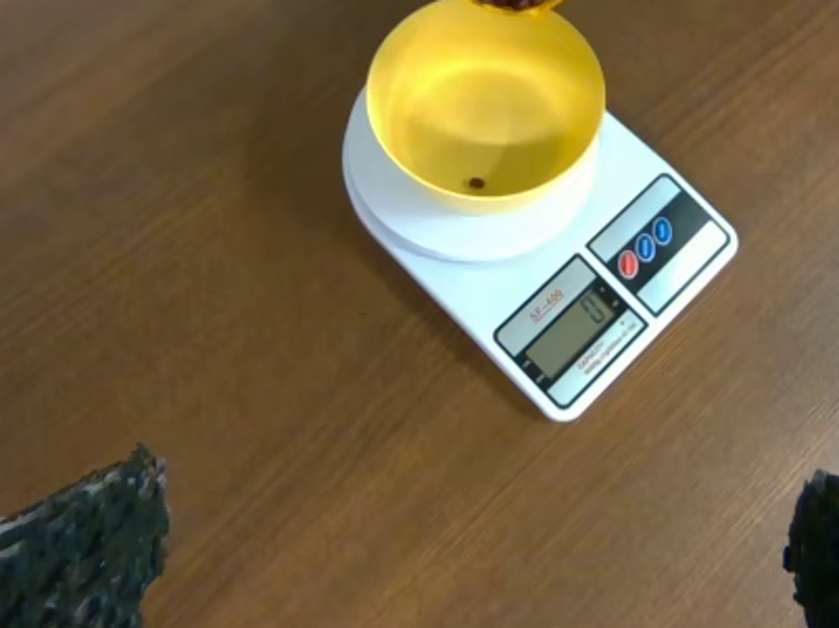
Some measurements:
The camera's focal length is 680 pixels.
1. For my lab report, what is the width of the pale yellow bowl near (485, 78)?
~11.7 cm
